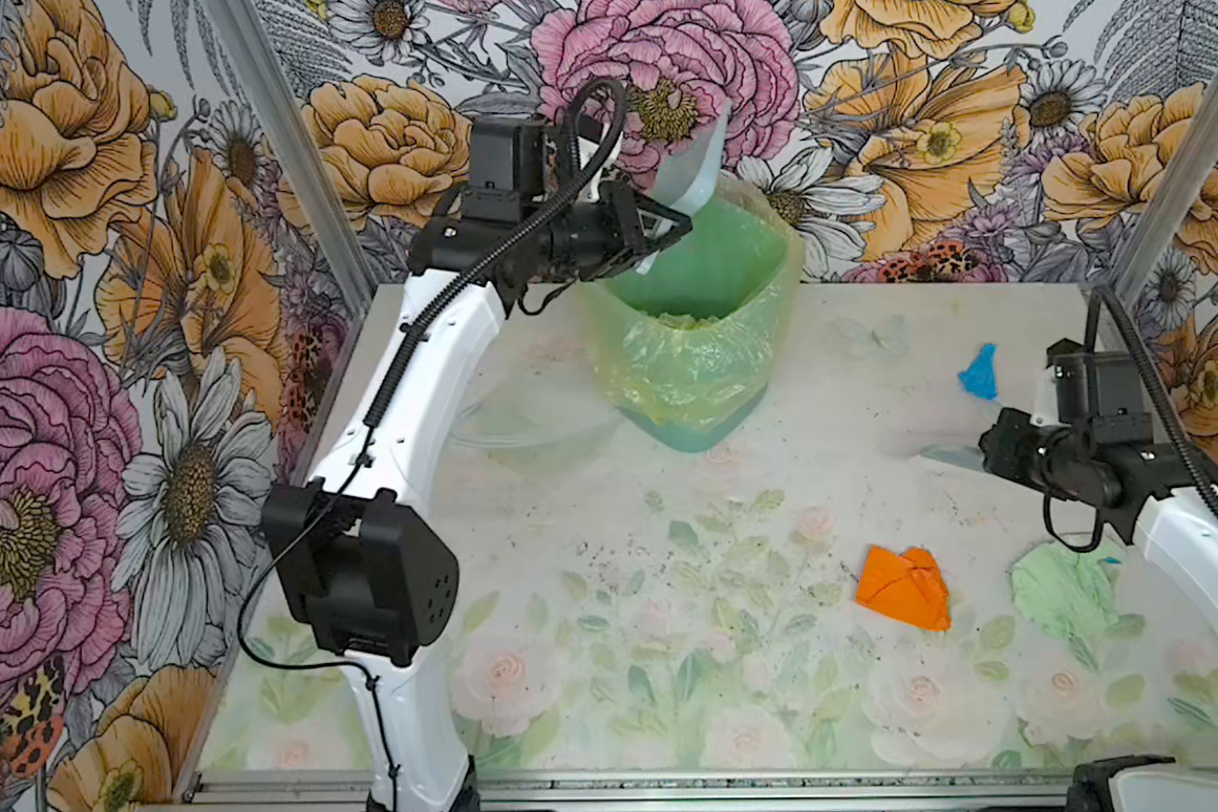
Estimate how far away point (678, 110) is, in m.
1.036
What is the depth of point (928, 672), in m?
0.862
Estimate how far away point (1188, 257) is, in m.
1.130
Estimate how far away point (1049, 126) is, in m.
1.064
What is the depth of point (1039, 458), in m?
0.726
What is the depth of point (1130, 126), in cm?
106.5
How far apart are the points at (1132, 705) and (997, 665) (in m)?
0.142
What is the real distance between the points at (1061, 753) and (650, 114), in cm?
87.4
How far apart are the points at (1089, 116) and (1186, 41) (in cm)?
13.2
